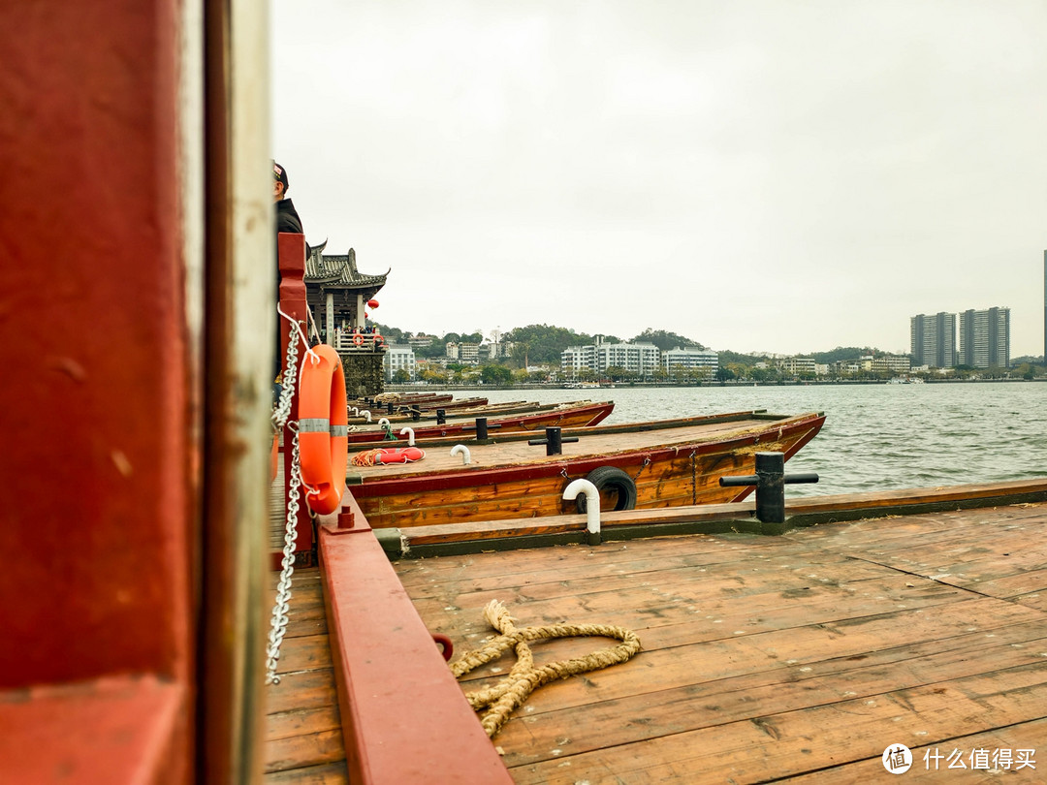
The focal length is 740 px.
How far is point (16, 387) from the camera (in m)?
1.00
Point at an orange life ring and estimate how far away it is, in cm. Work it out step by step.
Position in the image: (324, 429)
Endpoints: (322, 343), (324, 513)
Size in the image = √((324 − 322)² + (513 − 343)²) = 170 px
True size ≈ 72.6 cm
Distance from the camera = focal length × true size ÷ size in the image = 740 × 72.6 ÷ 170 = 316.0 cm
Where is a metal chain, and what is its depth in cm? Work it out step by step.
Position in the image: (293, 511)
Endpoints: (277, 683), (293, 326)
Size in the image = √((293 − 277)² + (683 − 326)²) = 357 px
True size ≈ 116.6 cm
Distance from the camera = focal length × true size ÷ size in the image = 740 × 116.6 ÷ 357 = 241.7 cm
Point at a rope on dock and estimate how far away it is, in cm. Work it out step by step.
Position in the image: (524, 663)
Endpoints: (456, 677), (636, 633)
Size in the image = √((636 − 456)² + (677 − 633)²) = 185 px
True size ≈ 61.6 cm
Distance from the camera = focal length × true size ÷ size in the image = 740 × 61.6 ÷ 185 = 246.4 cm
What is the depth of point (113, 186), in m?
1.00
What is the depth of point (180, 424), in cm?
101.2
